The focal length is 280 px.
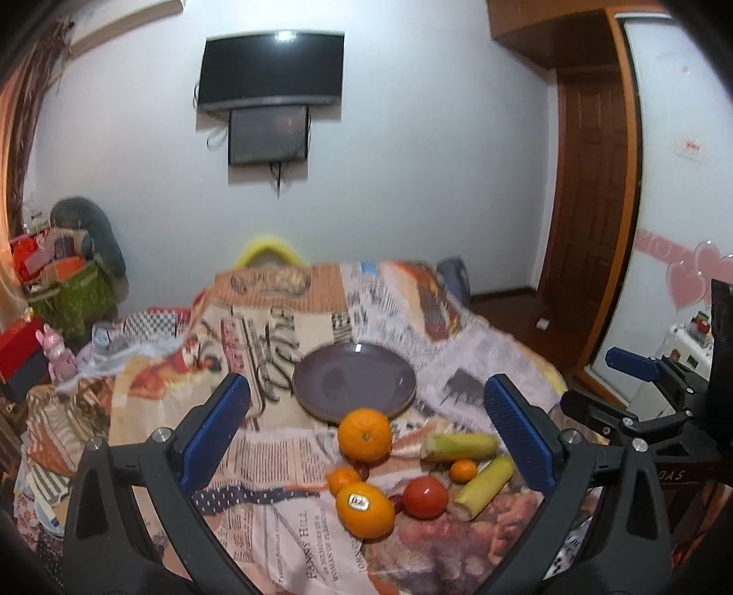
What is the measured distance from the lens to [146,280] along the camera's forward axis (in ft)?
4.088

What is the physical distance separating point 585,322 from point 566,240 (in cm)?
65.1

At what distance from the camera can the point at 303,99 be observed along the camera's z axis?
1.111 meters

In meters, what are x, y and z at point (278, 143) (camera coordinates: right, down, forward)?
(-0.429, -0.725, 1.168)

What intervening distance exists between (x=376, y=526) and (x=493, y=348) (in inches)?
17.60

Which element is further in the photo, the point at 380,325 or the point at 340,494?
the point at 380,325

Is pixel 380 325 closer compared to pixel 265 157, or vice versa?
pixel 380 325

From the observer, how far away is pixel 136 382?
32.1 cm

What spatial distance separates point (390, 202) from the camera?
1.546m

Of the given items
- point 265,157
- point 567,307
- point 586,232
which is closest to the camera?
point 265,157

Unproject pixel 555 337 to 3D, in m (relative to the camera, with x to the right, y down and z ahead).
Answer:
(1.309, 0.295, 1.641)

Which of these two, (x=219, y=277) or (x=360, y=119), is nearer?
(x=219, y=277)

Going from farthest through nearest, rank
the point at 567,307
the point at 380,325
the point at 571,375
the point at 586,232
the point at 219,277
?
1. the point at 567,307
2. the point at 586,232
3. the point at 571,375
4. the point at 219,277
5. the point at 380,325

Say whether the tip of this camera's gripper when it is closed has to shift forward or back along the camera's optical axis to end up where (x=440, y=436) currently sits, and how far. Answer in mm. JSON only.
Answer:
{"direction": "forward", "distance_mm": 163}

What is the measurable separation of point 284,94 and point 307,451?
142.9 centimetres

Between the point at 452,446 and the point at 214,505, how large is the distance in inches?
11.36

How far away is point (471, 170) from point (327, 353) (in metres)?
1.625

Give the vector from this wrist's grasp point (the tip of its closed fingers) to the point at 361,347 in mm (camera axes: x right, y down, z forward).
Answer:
(-11, 61, 382)

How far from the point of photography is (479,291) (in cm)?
205.4

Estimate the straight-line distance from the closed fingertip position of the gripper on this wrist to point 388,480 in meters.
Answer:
0.237

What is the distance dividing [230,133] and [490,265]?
1903 mm

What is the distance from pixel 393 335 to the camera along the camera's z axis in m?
0.589

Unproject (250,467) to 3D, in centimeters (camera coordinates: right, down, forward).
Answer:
(-14.4, 21.2, 27.7)

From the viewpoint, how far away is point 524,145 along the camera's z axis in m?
1.651

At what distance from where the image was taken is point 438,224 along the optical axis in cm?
169.9

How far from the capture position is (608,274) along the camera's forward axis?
1.428 metres

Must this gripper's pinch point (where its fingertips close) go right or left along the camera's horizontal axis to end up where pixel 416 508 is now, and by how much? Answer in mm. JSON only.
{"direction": "right", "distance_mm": 49}
